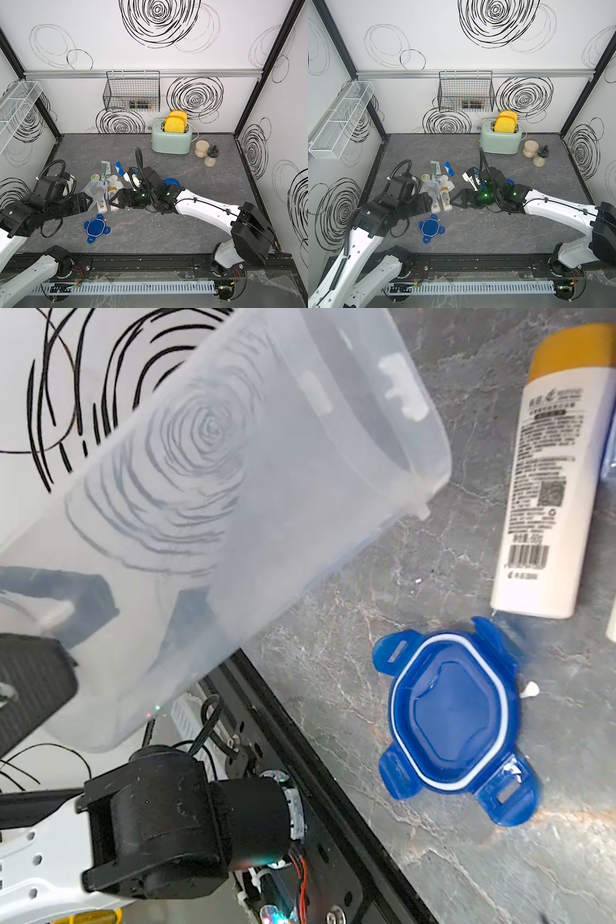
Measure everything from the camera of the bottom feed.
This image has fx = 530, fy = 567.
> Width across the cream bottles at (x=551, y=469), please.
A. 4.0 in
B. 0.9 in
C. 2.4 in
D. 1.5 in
D.
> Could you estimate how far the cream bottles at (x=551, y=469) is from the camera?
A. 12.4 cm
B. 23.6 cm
B.
